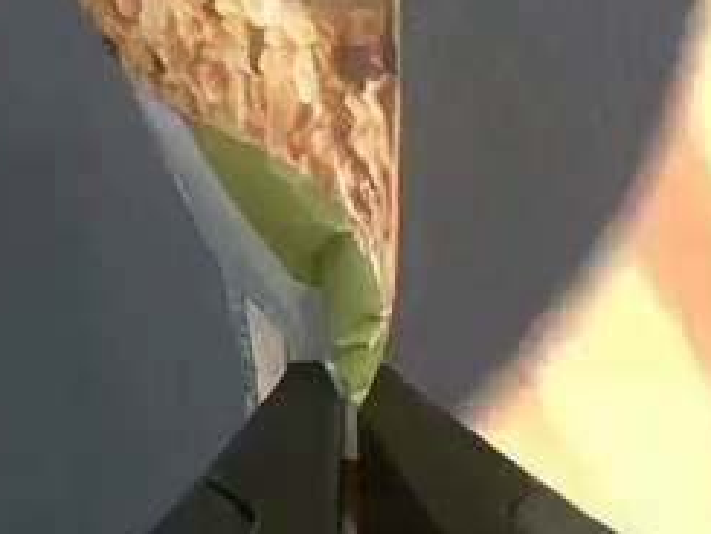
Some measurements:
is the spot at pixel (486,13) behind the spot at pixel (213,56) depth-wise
Yes.
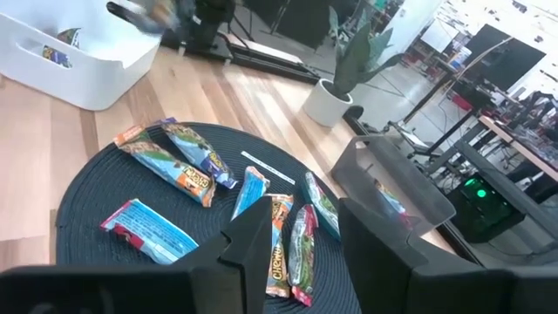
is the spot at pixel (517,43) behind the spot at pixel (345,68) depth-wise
Yes.
